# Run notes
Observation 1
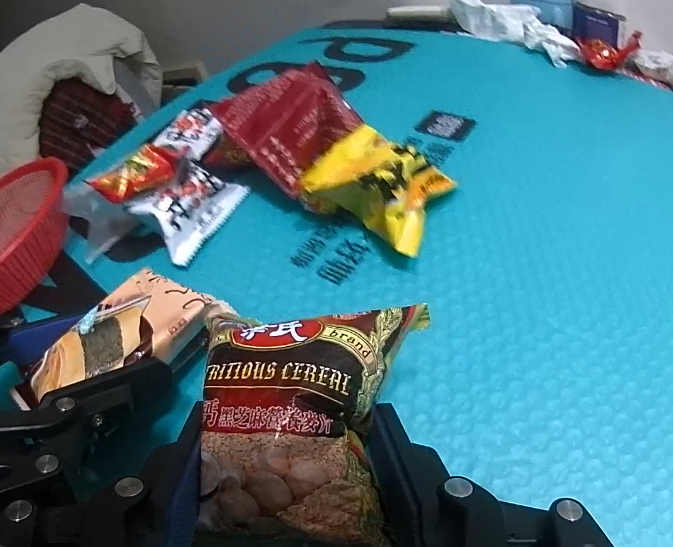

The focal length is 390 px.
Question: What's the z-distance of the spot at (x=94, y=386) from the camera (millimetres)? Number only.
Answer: 110

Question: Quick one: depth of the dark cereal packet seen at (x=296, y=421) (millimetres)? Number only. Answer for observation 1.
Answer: 94

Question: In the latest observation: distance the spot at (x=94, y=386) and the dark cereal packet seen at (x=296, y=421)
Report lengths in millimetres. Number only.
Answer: 74

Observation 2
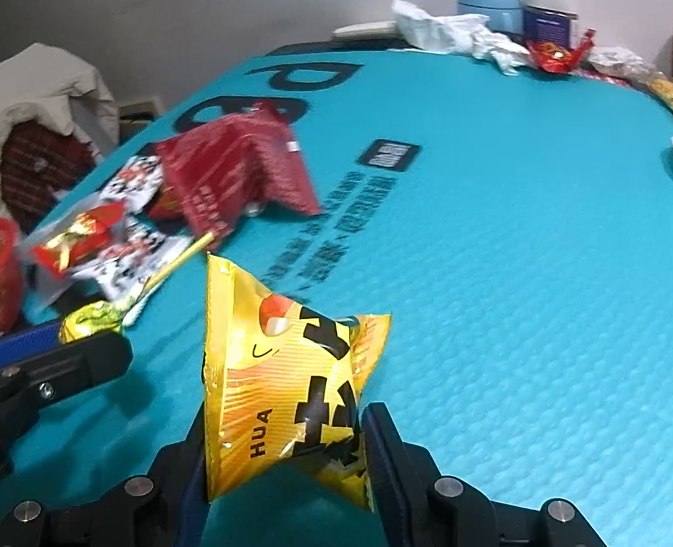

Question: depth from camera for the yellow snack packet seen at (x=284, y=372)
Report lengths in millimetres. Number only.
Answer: 98

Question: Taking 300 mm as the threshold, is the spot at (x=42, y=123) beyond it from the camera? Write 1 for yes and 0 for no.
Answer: 1

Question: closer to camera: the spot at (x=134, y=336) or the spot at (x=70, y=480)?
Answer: spot at (x=70, y=480)

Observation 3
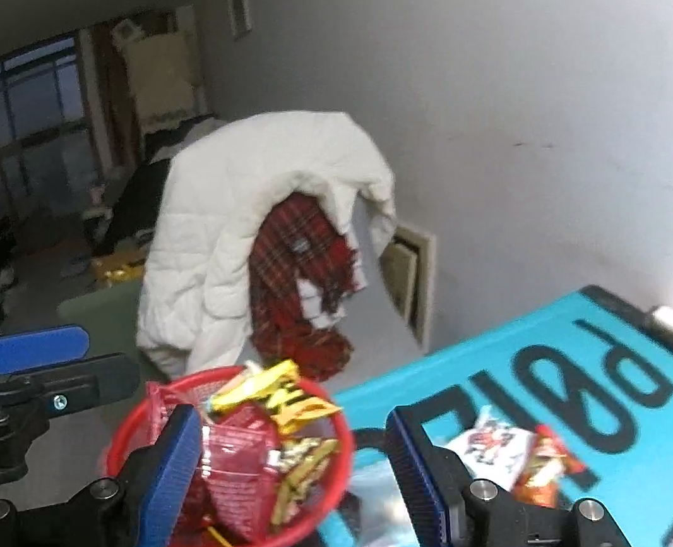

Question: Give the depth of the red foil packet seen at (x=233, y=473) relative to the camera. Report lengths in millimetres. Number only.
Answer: 189

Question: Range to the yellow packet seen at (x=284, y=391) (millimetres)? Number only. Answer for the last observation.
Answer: 258

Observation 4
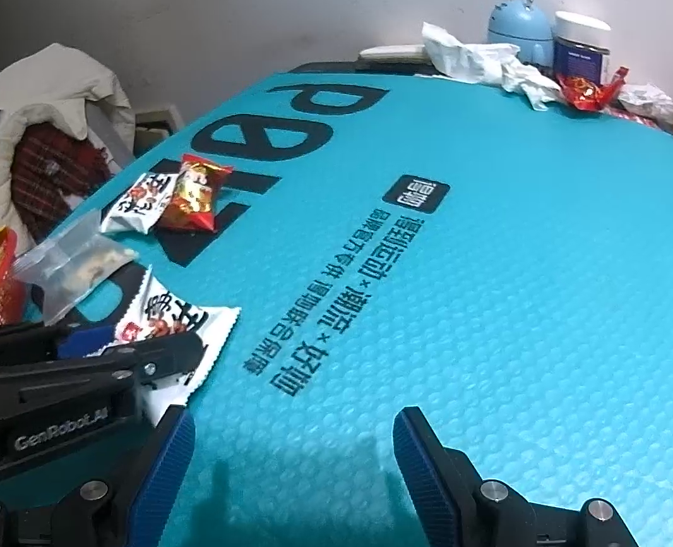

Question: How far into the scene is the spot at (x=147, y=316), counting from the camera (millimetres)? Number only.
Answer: 175

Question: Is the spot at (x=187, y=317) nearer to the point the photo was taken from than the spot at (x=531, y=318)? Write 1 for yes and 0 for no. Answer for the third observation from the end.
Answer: 0

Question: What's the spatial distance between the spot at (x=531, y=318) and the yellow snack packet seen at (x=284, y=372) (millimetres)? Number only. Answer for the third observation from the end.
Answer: 126

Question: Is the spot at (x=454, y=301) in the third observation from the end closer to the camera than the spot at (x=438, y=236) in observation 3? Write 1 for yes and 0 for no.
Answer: 1

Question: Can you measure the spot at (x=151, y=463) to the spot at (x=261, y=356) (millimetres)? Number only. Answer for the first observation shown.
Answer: 42

